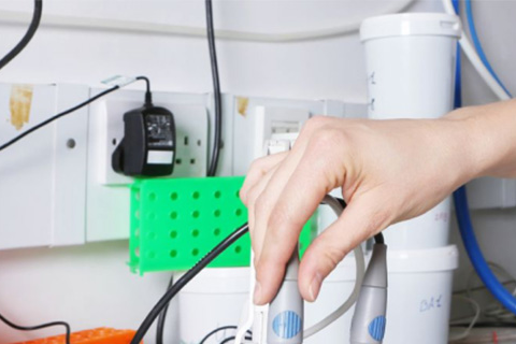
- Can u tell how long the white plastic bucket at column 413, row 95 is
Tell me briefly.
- around 0.8 ft
